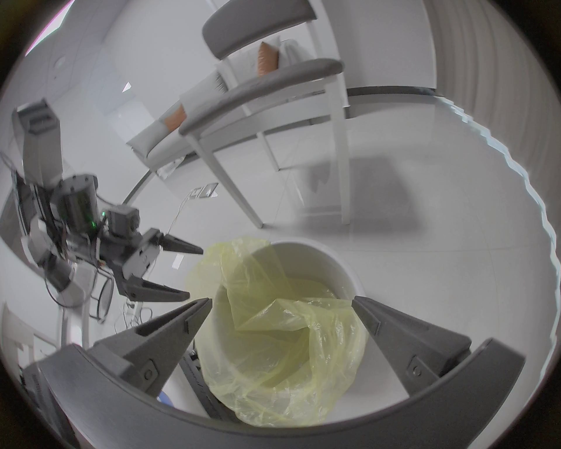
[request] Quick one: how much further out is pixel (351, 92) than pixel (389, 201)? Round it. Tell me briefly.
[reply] Around 73 cm deeper.
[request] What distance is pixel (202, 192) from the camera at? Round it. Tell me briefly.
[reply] Close to 99 cm.
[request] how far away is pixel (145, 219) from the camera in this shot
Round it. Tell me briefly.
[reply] About 122 cm from the camera.
